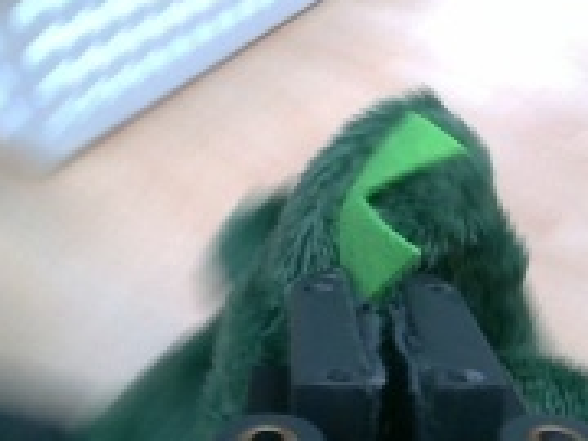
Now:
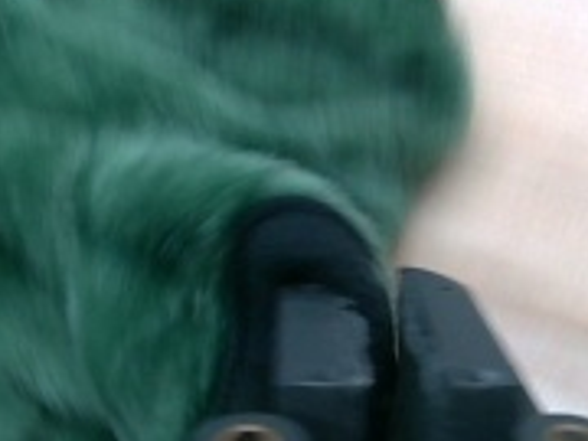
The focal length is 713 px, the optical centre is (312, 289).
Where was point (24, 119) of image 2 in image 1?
out of view
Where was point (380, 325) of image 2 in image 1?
on the gripper
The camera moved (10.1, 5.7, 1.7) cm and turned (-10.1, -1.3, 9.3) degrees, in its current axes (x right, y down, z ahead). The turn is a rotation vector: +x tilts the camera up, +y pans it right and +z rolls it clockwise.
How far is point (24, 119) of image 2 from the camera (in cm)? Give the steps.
Match in image 1: out of view, so can't triangulate
Estimated depth ~ 15.8 cm
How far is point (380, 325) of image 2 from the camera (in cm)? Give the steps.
Match in image 1: it moves with the camera, so can't triangulate
Estimated depth ~ 9.5 cm
